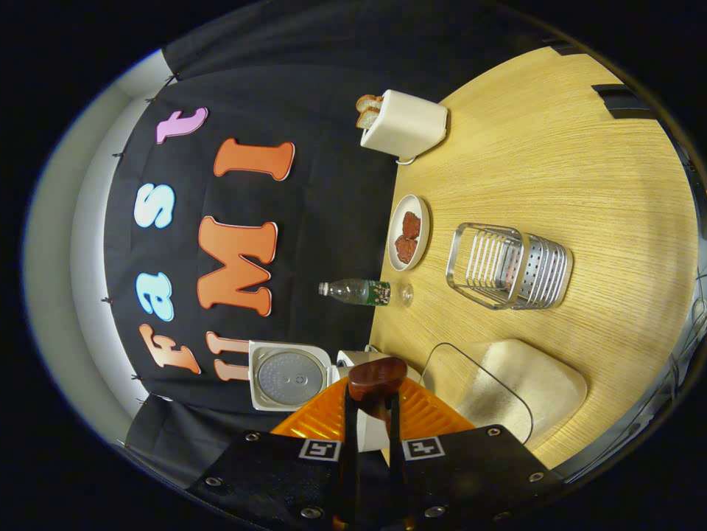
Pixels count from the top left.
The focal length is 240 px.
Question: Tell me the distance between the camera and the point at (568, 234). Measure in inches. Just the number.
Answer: 7.0

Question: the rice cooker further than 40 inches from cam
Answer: No

